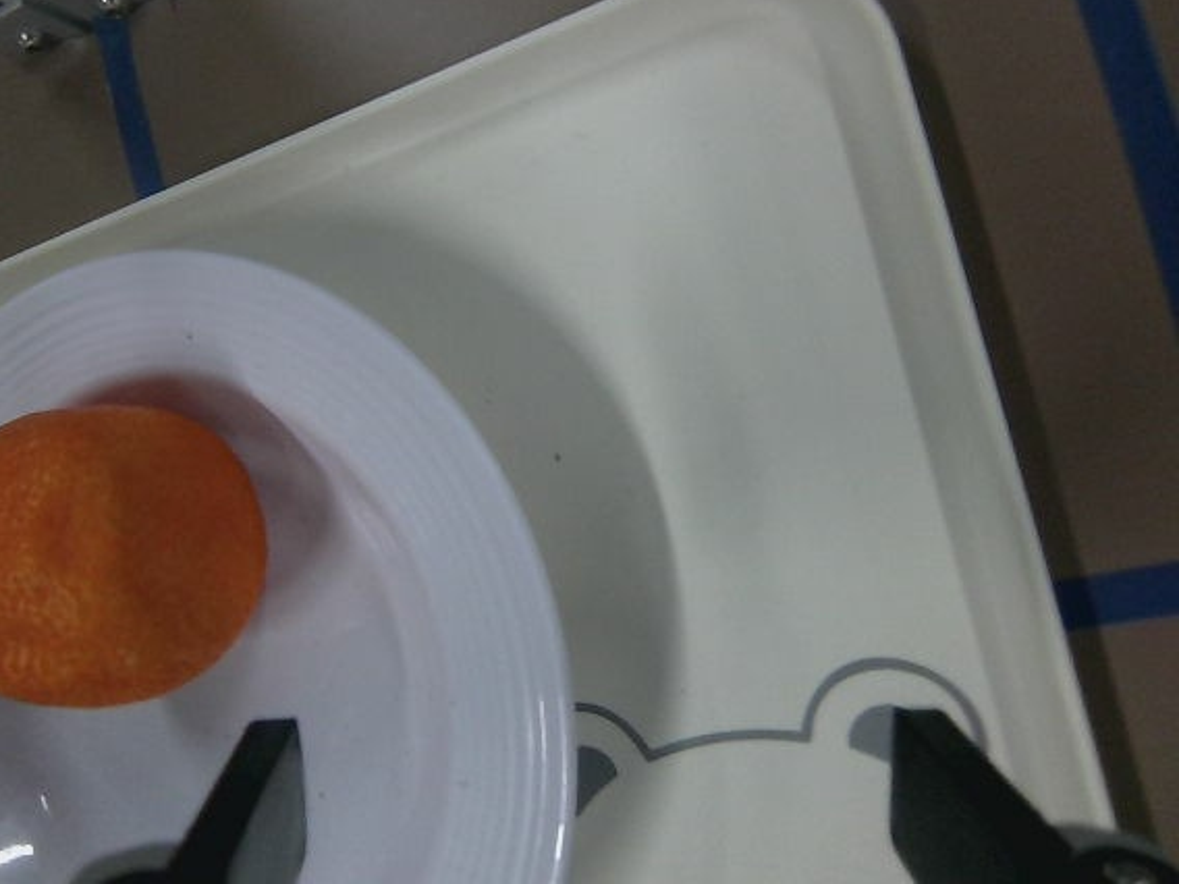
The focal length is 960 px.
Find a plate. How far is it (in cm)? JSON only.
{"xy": [405, 629], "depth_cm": 23.7}
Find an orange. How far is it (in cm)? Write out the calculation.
Pixel: (92, 536)
Endpoints: (76, 410), (102, 704)
Span in pixels = sqrt((102 - 76)^2 + (704 - 410)^2) = 295 px
True span ≈ 6.3 cm
Depth = focal length * true span / span in pixels = 960 * 6.3 / 295 = 20.5 cm
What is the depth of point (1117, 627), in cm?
18.5
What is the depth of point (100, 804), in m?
0.274
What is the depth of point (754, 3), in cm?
21.4
